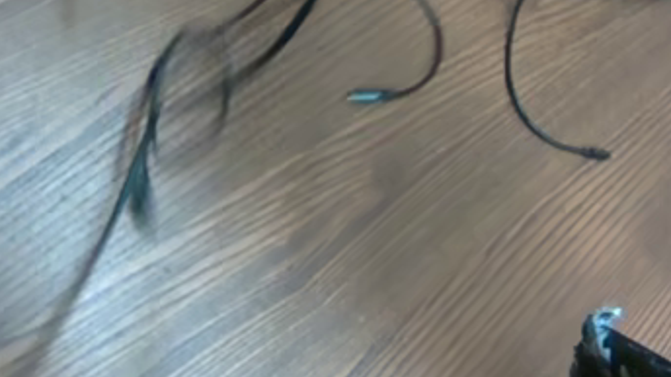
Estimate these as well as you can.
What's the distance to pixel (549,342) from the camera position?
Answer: around 24.1 in
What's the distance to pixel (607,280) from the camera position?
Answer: around 25.8 in
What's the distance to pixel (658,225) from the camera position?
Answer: around 27.6 in
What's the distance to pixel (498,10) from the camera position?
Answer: around 26.1 in
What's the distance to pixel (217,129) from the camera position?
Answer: around 20.1 in
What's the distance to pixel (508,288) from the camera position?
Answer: around 23.8 in
